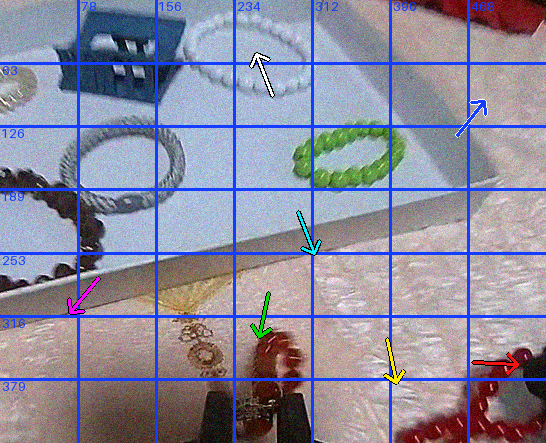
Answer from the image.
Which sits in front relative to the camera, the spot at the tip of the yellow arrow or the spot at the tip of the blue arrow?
The spot at the tip of the yellow arrow.
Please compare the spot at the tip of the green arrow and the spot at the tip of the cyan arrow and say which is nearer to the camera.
The spot at the tip of the green arrow.
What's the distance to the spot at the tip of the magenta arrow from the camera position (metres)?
Around 0.166 m.
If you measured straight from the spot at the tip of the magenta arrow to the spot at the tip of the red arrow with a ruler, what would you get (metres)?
Around 0.187 m.
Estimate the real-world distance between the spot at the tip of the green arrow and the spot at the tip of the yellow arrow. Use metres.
Around 0.059 m.
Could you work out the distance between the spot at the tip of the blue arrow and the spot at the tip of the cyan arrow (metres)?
Around 0.223 m.
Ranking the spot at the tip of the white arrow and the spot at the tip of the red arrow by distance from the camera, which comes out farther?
The spot at the tip of the white arrow.
